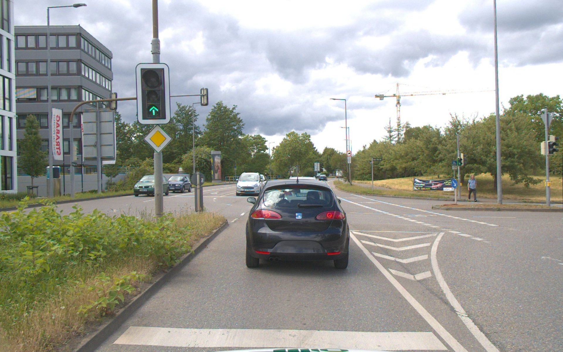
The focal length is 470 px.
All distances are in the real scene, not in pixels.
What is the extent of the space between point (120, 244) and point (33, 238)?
3.61 feet

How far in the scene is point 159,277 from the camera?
21.3 feet

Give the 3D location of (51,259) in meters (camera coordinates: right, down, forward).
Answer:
(-2.73, 0.96, 5.51)

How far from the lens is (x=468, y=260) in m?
8.89

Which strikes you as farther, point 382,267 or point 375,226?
point 375,226

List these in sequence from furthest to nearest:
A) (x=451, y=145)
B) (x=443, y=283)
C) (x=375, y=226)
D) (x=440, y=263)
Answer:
1. (x=451, y=145)
2. (x=375, y=226)
3. (x=440, y=263)
4. (x=443, y=283)

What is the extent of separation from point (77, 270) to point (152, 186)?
92.0 feet

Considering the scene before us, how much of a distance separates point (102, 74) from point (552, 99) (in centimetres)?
6116

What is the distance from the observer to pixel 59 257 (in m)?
5.38

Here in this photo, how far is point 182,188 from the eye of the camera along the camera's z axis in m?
39.7

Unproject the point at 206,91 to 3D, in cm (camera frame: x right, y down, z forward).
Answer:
(-461, -451, 2741)

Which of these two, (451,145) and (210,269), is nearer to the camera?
(210,269)

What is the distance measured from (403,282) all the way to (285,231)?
1.88 m

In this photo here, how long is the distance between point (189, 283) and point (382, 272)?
305 cm

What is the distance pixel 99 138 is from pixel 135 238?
28676mm

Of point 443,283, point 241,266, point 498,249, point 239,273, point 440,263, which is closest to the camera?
point 443,283

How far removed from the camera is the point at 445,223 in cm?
1549

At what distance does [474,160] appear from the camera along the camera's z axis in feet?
124

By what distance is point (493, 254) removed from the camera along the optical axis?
9.45 metres

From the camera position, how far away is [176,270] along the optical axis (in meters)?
7.30

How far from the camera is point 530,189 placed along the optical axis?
40259 millimetres

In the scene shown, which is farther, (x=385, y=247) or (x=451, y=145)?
(x=451, y=145)

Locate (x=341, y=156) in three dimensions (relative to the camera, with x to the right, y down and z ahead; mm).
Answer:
(5934, -1728, 50698)
